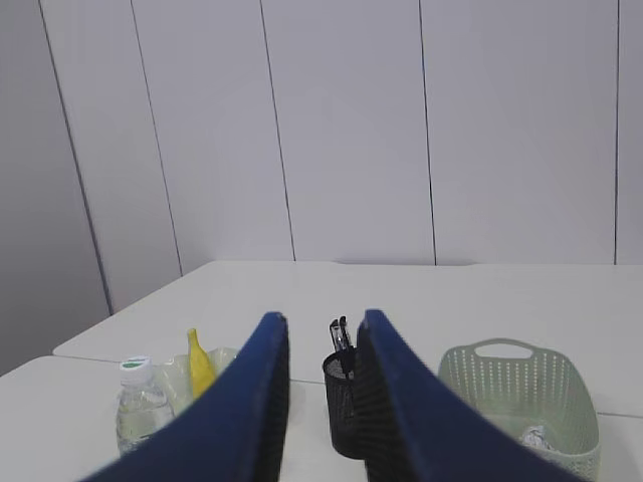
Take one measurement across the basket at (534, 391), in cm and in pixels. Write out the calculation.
Physical size ≈ 19.5 cm
Edges: (460, 346), (598, 435)
Apparent size = √((598 - 460)² + (435 - 346)²) = 164 px
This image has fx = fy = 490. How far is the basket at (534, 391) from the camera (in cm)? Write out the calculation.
Depth = focal length × physical size / apparent size = 490 × 19.5 / 164 = 58.3 cm
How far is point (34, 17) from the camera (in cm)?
154.7
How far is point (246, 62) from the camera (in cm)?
135.0
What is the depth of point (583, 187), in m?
1.104
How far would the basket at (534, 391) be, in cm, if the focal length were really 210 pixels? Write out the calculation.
Depth = focal length × physical size / apparent size = 210 × 19.5 / 164 = 25.0 cm
